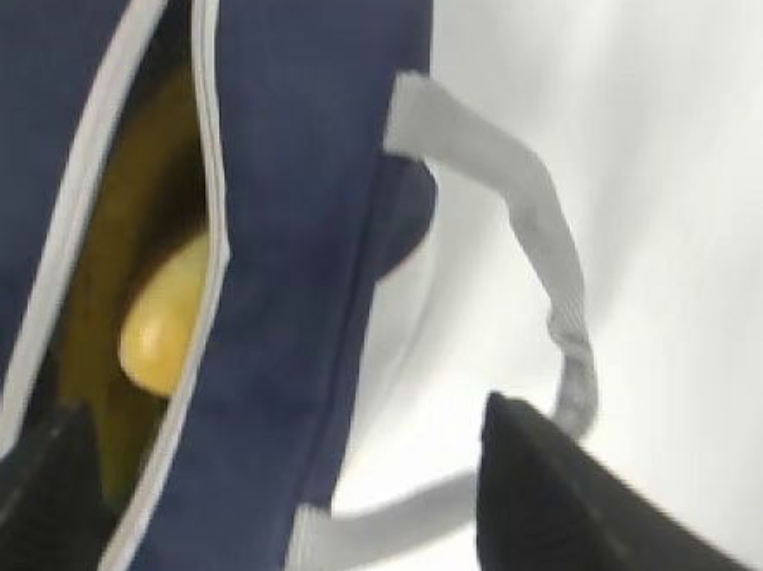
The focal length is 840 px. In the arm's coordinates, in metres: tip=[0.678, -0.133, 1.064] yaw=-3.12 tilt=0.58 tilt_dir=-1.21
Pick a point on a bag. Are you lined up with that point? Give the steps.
Bag: pixel (308, 159)
Where the gripper would land: (405, 403)
Gap right in the image ≈ -0.010 m
Gap up in the image ≈ 0.064 m
Image right, in the arm's axes = (cos(yaw), sin(yaw)) = (cos(-3.12), sin(-3.12)) = (-1.000, -0.022)
Image up, in the arm's axes = (-sin(yaw), cos(yaw)) = (0.022, -1.000)
Move = gap right · image right + gap up · image up = -0.010 · (-1.000, -0.022) + 0.064 · (0.022, -1.000) = (0.011, -0.064) m
Target = tip + move = (0.678, -0.133) + (0.011, -0.064) = (0.689, -0.197) m
Length of the move = √(0.011² + (-0.064)²) = 0.065 m
Lined up (within 0.02 m)? 0.065 ≥ 0.02, so no
